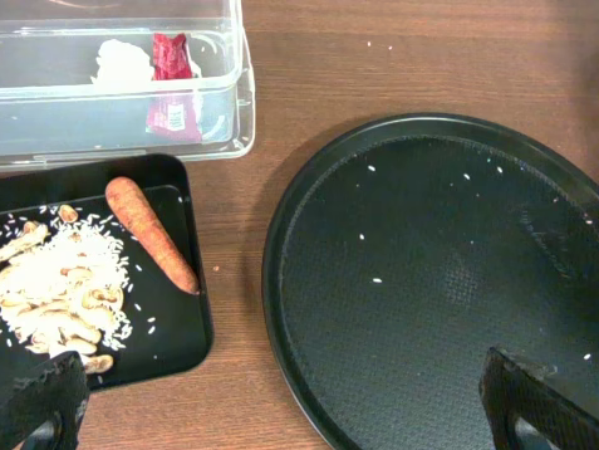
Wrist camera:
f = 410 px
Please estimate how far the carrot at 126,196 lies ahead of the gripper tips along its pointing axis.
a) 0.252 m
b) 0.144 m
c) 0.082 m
a) 0.252 m

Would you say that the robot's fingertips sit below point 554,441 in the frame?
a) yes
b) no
b) no

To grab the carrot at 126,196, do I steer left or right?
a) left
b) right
a) left

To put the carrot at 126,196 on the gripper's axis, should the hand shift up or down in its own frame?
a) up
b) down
b) down

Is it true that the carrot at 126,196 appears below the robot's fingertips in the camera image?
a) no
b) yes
a) no

